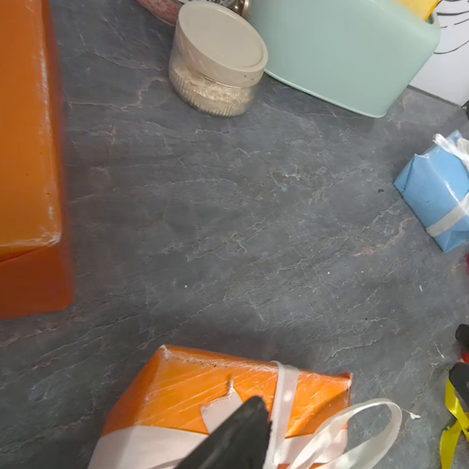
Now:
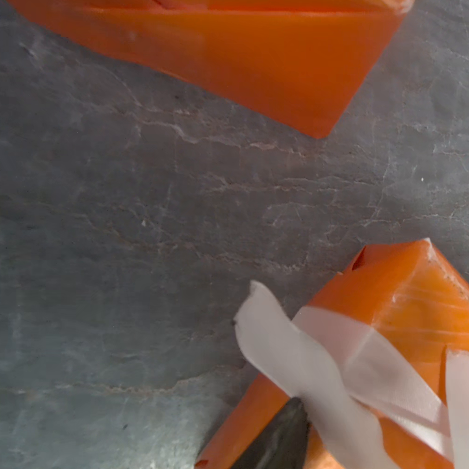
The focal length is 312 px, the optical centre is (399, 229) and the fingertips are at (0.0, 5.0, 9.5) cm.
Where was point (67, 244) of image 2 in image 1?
out of view
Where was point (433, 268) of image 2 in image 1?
[172, 362]
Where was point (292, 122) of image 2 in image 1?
[29, 311]
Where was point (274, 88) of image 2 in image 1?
out of view
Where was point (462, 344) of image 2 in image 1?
[214, 395]
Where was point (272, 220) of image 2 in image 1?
[42, 395]
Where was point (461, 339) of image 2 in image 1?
[211, 392]
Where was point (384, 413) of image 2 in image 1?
out of view
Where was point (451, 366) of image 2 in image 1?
[206, 414]
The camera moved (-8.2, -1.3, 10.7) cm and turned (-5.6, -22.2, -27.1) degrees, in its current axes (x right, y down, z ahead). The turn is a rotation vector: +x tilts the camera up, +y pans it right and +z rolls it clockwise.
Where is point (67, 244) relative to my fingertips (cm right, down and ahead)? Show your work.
Same point in image 1: out of view, so can't triangulate
Depth by eye: about 13.5 cm
Right of the camera = (x - centre x) * depth / focal length = (67 - 399) * 13.5 / 312 = -14.4 cm
Down from the camera = (y - centre y) * depth / focal length = (244 - 229) * 13.5 / 312 = 0.6 cm
From the fingertips = (right, down, depth) - fingertips = (-14.4, 0.6, 13.5) - (0.0, 5.0, 9.5) = (-14.4, -4.4, 4.0) cm
Between the fingers? no
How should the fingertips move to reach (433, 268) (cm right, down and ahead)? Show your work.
Same point in image 1: (172, 362)
Lens distortion: small
With the camera's turn undone = (172, 362) rotated by (5.6, 22.2, 27.1) degrees = (301, 239)
Shift in x = 301 - 433 = -132 px
Pixels from centre = 301 - 399 = -98 px
Depth = (focal length * move right - pixels from centre * move ahead) / shift = (312 * (-8.2) - (-98) * 10.7) / (-132) = (-2558.4 - (-1048.6)) / (-132) = -1509.8 / (-132) = 11.4 cm
Right of the camera = (x - centre x) * depth / focal length = (433 - 399) * 11.4 / 312 = 1.2 cm
Down from the camera = (y - centre y) * depth / focal length = (268 - 229) * 11.4 / 312 = 1.4 cm
From the fingertips = (right, down, depth) - fingertips = (1.2, 1.4, 11.4) - (0.0, 5.0, 9.5) = (1.2, -3.6, 1.9) cm
Between the fingers? no
